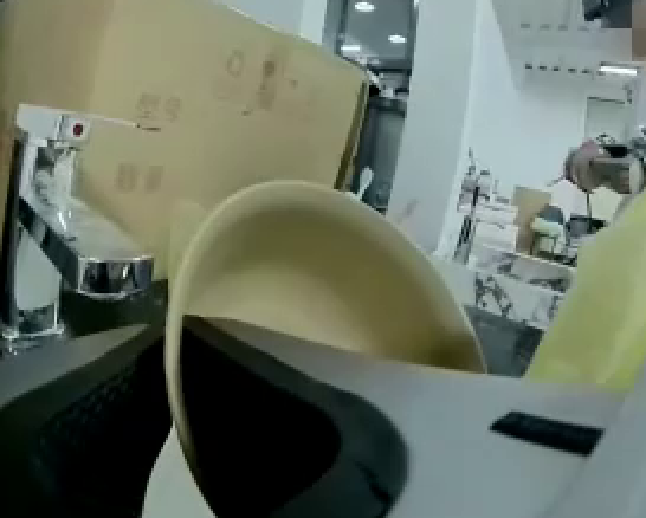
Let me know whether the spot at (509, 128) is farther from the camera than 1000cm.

No

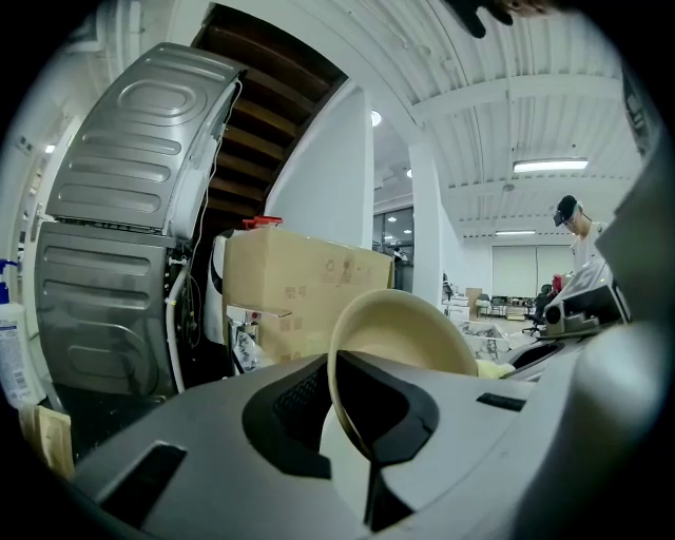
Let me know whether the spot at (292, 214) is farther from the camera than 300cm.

No

